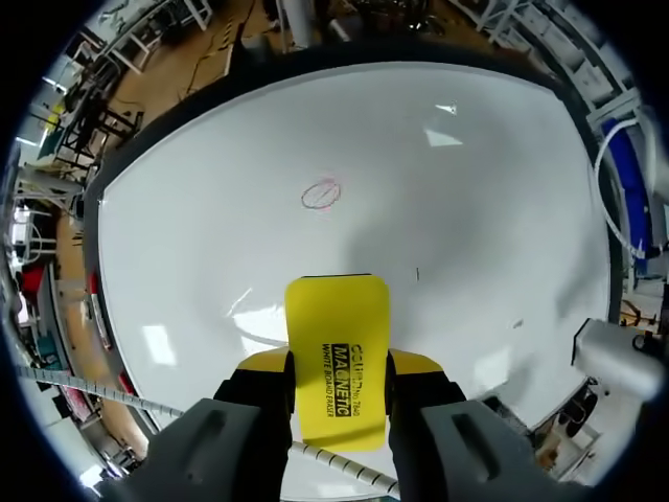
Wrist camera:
1. Determine the 3D coordinates of the red circle in the camera frame, defined as x right, y down, z forward, and express them in centimetres.
(-1.6, -5.3, 18.5)
2. With the camera at the origin and axes x right, y down, z forward, what are the coordinates of the yellow eraser in centimetres?
(-0.1, 3.1, 9.4)
